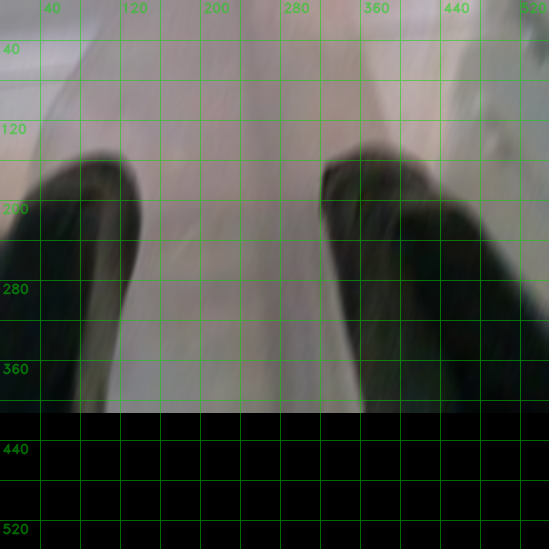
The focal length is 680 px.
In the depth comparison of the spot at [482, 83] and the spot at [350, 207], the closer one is the spot at [350, 207].
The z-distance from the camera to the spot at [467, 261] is 72 millimeters.
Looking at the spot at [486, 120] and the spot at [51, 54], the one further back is the spot at [486, 120].
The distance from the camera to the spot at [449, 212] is 79 millimeters.
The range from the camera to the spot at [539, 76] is 269 millimeters.
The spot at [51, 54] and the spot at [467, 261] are 233 millimeters apart.
